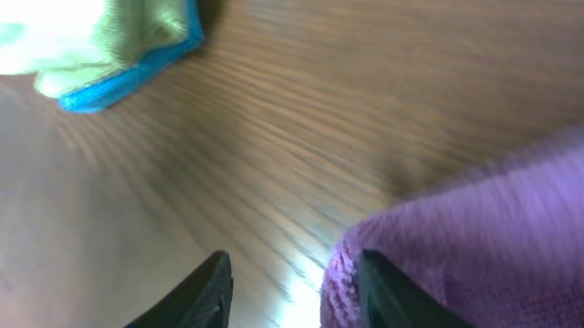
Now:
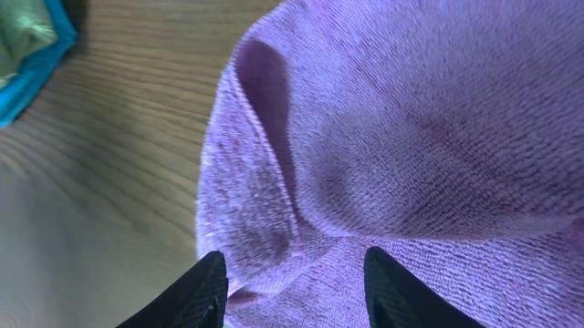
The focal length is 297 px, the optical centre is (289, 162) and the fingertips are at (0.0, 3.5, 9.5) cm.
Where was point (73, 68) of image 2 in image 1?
[187, 71]
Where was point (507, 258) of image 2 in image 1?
out of view
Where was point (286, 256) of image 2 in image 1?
out of view
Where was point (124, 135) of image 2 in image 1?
[226, 154]
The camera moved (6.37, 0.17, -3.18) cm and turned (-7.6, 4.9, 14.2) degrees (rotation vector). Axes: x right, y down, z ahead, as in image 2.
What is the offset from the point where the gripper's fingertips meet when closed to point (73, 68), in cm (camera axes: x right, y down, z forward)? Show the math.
Match in image 1: (187, 71)
Lens distortion: small
Without the rotation = (187, 71) rotated by (7.6, -4.9, -14.2) degrees = (126, 56)
Parallax in x = 126 - 73 = 53 px
Pixels from centre = 126 - 289 = -163 px
Depth = (focal length × move right - pixels from centre × move ahead) / parallax = (297 × 6.37 - (-163) × (-3.18)) / 53 = (1891.89 - 518.34) / 53 = 1373.55 / 53 = 25.9 cm
Right of the camera ≈ -19.1 cm
Down from the camera ≈ -8.3 cm
From the fingertips = (right, down, depth) - fingertips = (-19.1, -8.3, 25.9) - (0.0, 3.5, 9.5) = (-19.1, -11.8, 16.4) cm
Would the fingertips close on that exact spot? no
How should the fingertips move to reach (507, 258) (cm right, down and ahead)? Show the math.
Match in image 1: out of view, so can't triangulate
Depth by eye ≈ 11.6 cm
Right of the camera ≈ 8.7 cm
Down from the camera ≈ 3.8 cm
From the fingertips = (right, down, depth) - fingertips = (8.7, 3.8, 11.6) - (0.0, 3.5, 9.5) = (8.7, 0.3, 2.1) cm
Would the fingertips close on that exact spot? no
